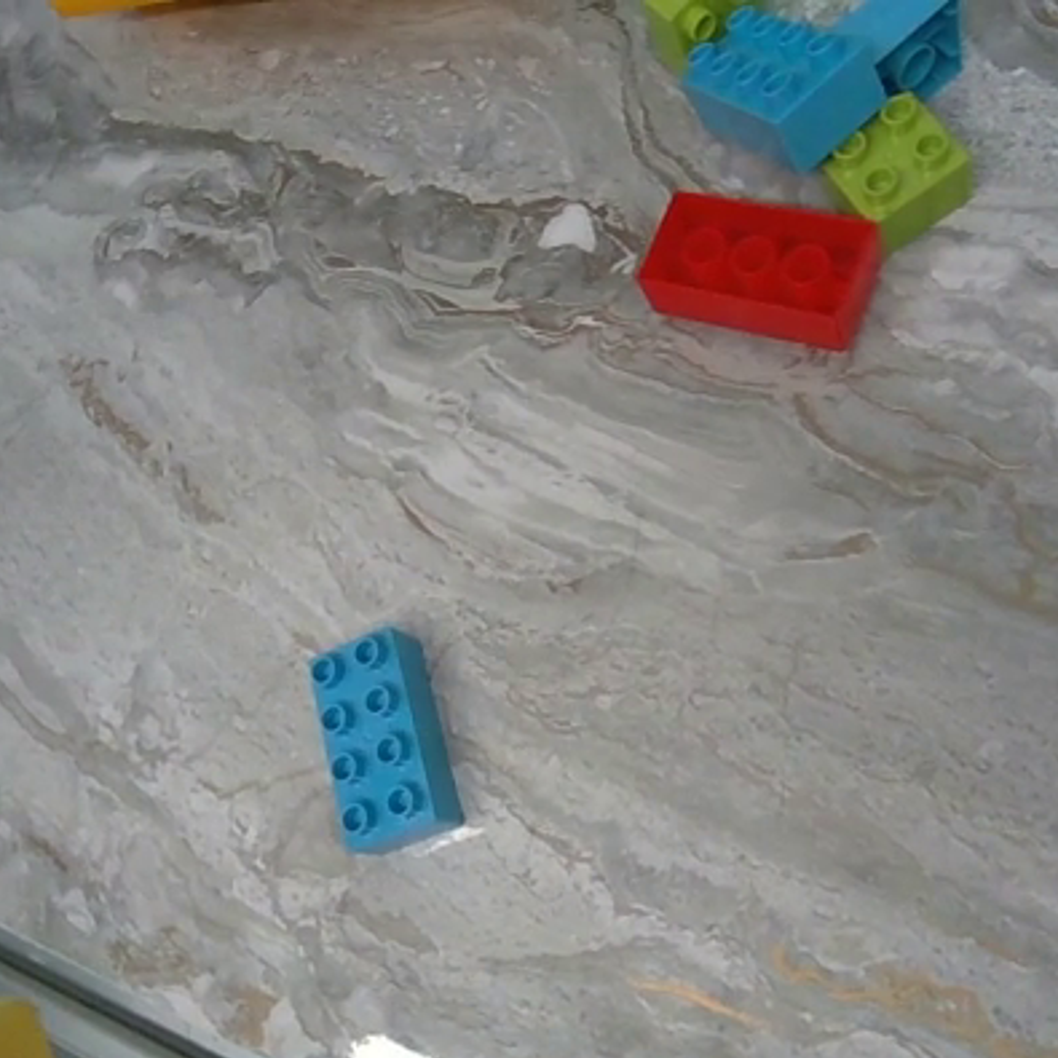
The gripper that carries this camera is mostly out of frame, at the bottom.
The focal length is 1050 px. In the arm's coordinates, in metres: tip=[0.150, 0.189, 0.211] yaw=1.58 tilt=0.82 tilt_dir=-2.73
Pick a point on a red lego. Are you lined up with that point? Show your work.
Red lego: at (743, 266)
Where the gripper would land, going straight down: (869, 983)
Gap right in the picture ≈ -0.010 m
Gap up in the picture ≈ 0.200 m
Picture right, in the arm's axes = (cos(yaw), sin(yaw)) = (cos(1.58), sin(1.58)) = (-0.009, 1.000)
Picture up, in the arm's axes = (-sin(yaw), cos(yaw)) = (-1.000, -0.009)
Move = gap right × picture right + gap up × picture up = -0.010 × (-0.009, 1.000) + 0.200 × (-1.000, -0.009) = (-0.200, -0.012) m
New position = tip + move = (0.150, 0.189) + (-0.200, -0.012) = (-0.050, 0.177) m
Distance to move = √((-0.200)² + (-0.012)²) = 0.200 m
Lined up (within 0.02 m)? 0.200 ≥ 0.02, so no
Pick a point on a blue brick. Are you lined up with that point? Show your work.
Blue brick: at (384, 748)
Where the gripper would land, going straight down: (869, 983)
Gap right in the picture ≈ -0.131 m
Gap up in the picture ≈ 0.070 m
Picture right, in the arm's axes = (cos(yaw), sin(yaw)) = (cos(1.58), sin(1.58)) = (-0.009, 1.000)
Picture up, in the arm's axes = (-sin(yaw), cos(yaw)) = (-1.000, -0.009)
Move = gap right × picture right + gap up × picture up = -0.131 × (-0.009, 1.000) + 0.070 × (-1.000, -0.009) = (-0.069, -0.132) m
New position = tip + move = (0.150, 0.189) + (-0.069, -0.132) = (0.081, 0.057) m
Distance to move = √((-0.069)² + (-0.132)²) = 0.149 m
Lined up (within 0.02 m)? 0.149 ≥ 0.02, so no
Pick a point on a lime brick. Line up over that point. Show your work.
Lime brick: at (903, 172)
Where the gripper would land, going straight down: (869, 983)
Gap right in the picture ≈ 0.037 m
Gap up in the picture ≈ 0.219 m
Picture right, in the arm's axes = (cos(yaw), sin(yaw)) = (cos(1.58), sin(1.58)) = (-0.009, 1.000)
Picture up, in the arm's axes = (-sin(yaw), cos(yaw)) = (-1.000, -0.009)
Move = gap right × picture right + gap up × picture up = 0.037 × (-0.009, 1.000) + 0.219 × (-1.000, -0.009) = (-0.219, 0.035) m
New position = tip + move = (0.150, 0.189) + (-0.219, 0.035) = (-0.069, 0.224) m
Distance to move = √((-0.219)² + 0.035²) = 0.222 m
Lined up before the move (within 0.02 m)? 0.222 ≥ 0.02, so no
